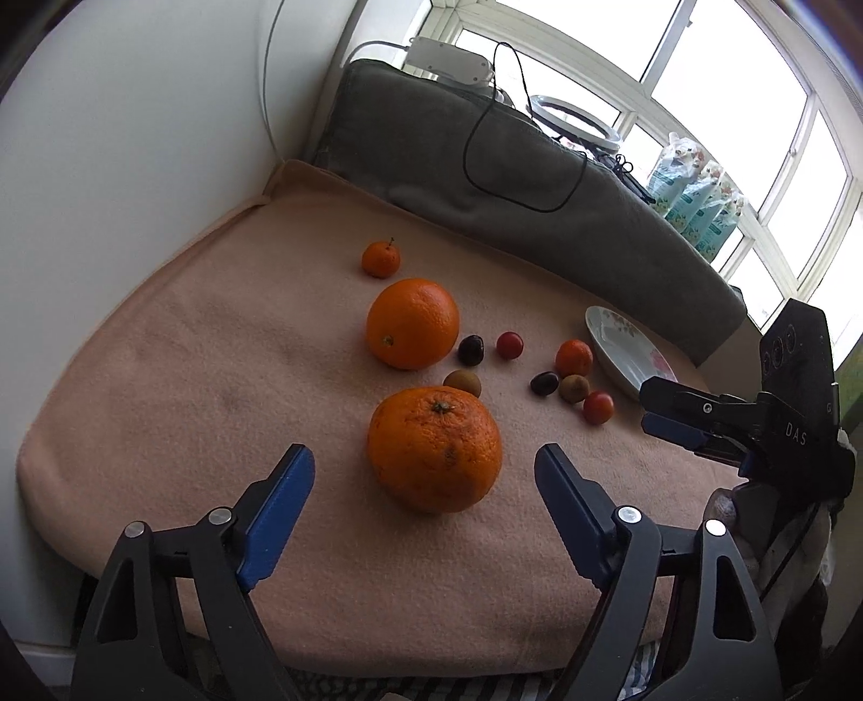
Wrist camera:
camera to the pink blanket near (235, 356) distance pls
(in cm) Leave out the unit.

18.7

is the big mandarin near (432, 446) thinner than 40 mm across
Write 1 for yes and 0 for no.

0

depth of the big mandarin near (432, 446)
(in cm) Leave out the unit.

14.4

